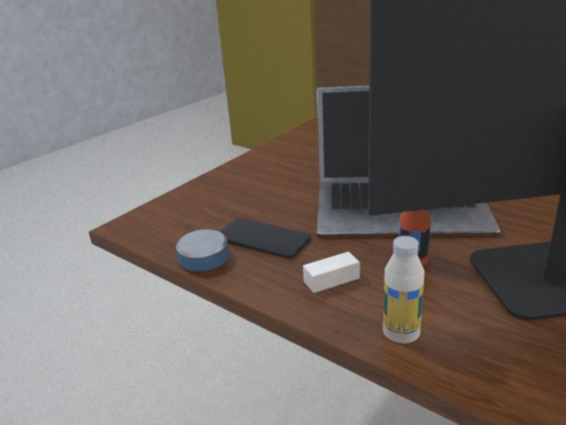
Could you estimate how far point (540, 237) is from the camera? Use a full sentence.
=> The camera depth at point (540, 237) is 92.9 centimeters.
Could you estimate how far point (279, 402) is from the camera? Use a full sentence.
=> The camera depth at point (279, 402) is 164.2 centimeters.
Could you estimate how far the phone @ (265, 237) is from the camera? Use a full sentence.
=> The camera depth at the phone @ (265, 237) is 97.0 centimeters.
Could you estimate how far the block @ (331, 272) is from the camera? Use a full sentence.
=> The camera depth at the block @ (331, 272) is 83.0 centimeters.
Could you estimate how far the bottle @ (403, 292) is from the camera? Use a full sentence.
=> The camera depth at the bottle @ (403, 292) is 68.8 centimeters.
